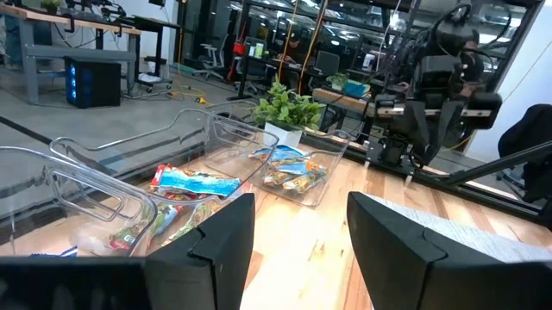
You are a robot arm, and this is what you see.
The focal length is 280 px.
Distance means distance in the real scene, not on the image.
<question>How far is it from pixel 433,86 over to pixel 307,185?</question>
<answer>That's roughly 10.7 inches.</answer>
<question>Seen from the camera, which is farther off, pixel 433,86 or pixel 82,244?</question>
<answer>It's pixel 433,86.</answer>
<question>Estimate the distance from the camera to pixel 102,97.</question>
<answer>Its depth is about 133.6 inches.</answer>
<question>Would you say pixel 307,185 lies more than 28 inches from where the camera is? (yes/no)</question>
<answer>No</answer>
<question>Tell me the distance from the viewpoint to pixel 273,286.</question>
<answer>Maybe 11.9 inches.</answer>
<question>Along the viewing direction, how far away is pixel 504,195?</question>
<answer>About 27.9 inches.</answer>
<question>What is the depth value of pixel 200,64?</question>
<answer>Maybe 207.9 inches.</answer>
